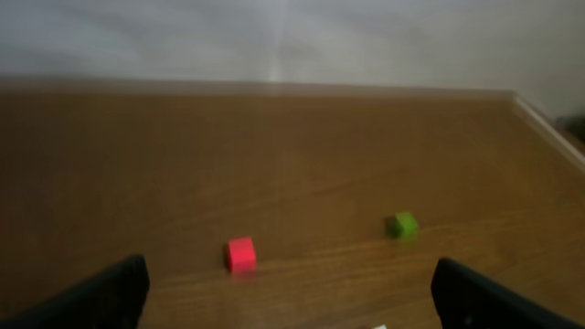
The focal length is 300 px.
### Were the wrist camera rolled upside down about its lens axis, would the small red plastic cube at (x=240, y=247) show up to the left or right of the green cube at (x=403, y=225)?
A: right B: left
A

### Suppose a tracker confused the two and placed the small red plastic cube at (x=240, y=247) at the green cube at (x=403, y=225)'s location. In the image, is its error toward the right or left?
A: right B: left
A

